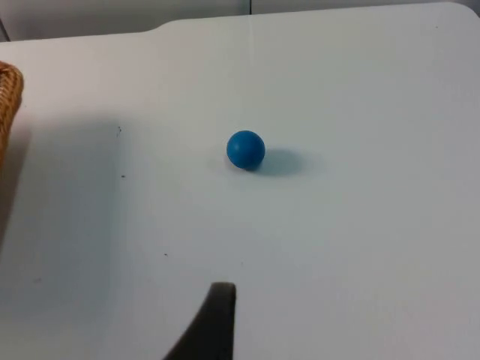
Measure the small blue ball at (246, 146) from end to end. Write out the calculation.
True size ≈ 4.3 cm
Endpoints: (246, 130), (246, 169)
Apparent size = 169 - 130 = 39 px
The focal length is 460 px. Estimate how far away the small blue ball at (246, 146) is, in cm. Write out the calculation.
Depth = focal length · true size / apparent size = 460 · 4.3 / 39 = 50.7 cm
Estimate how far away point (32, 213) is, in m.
0.493
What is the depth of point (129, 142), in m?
0.560
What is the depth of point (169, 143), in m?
0.557
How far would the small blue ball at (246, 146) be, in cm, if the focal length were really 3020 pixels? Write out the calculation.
Depth = focal length · true size / apparent size = 3020 · 4.3 / 39 = 333.0 cm
